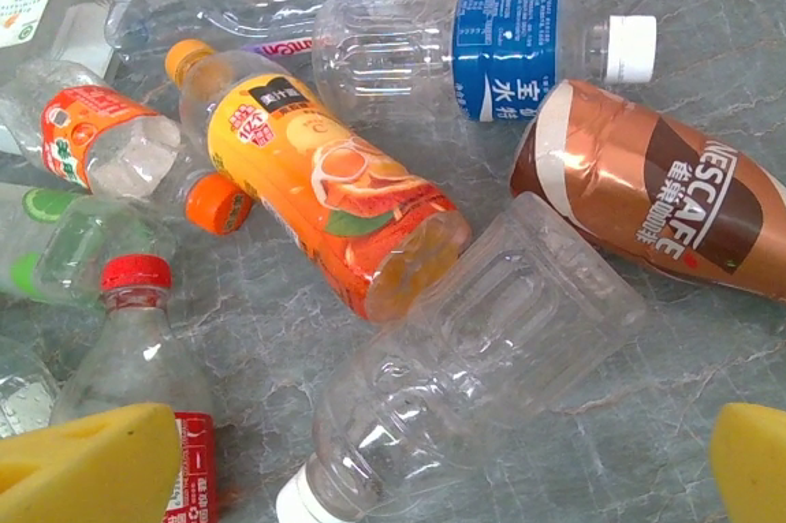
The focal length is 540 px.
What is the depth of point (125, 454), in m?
0.08
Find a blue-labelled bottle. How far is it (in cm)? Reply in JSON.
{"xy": [479, 48], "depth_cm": 23.5}
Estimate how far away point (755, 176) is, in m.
0.19
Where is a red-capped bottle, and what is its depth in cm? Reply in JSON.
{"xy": [137, 368], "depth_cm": 24.0}
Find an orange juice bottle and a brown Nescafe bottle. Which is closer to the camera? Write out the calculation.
Orange juice bottle: pixel (321, 185), depth: about 22.3 cm
Brown Nescafe bottle: pixel (670, 210), depth: about 19.1 cm
Comparison: 19.1 < 22.3
Answer: brown Nescafe bottle
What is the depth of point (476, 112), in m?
0.26
